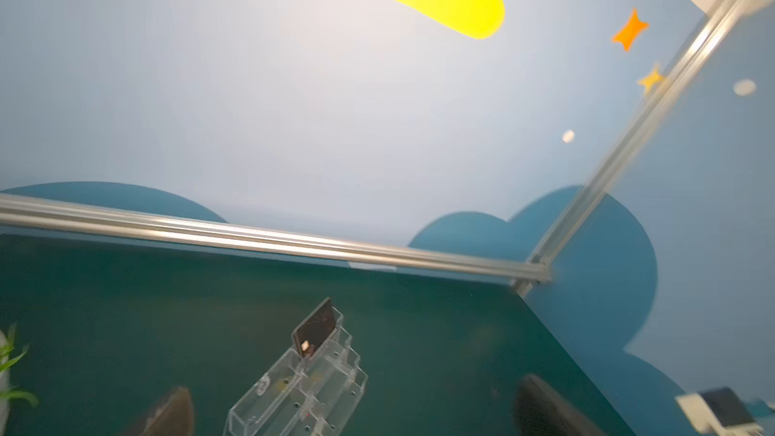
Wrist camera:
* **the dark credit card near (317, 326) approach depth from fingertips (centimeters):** 24
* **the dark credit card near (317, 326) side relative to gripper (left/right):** left
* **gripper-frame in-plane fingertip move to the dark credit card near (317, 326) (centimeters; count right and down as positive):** [-4, 24]
